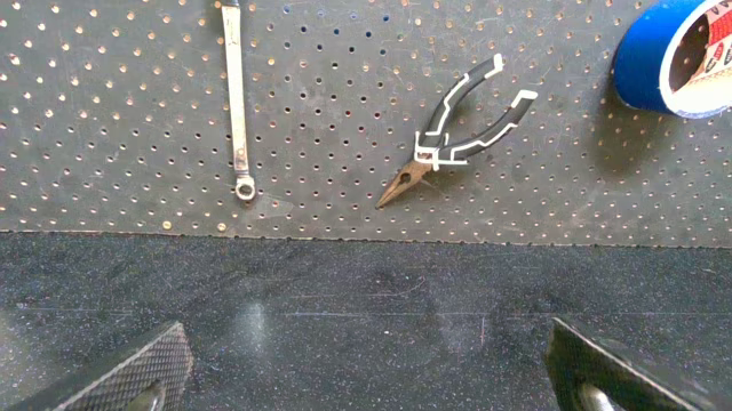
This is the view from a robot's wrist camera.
- Give me the depth of the wrench. Use cm.
- 30.7 centimetres
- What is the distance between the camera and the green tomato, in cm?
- I can't tell, because I don't see any green tomato.
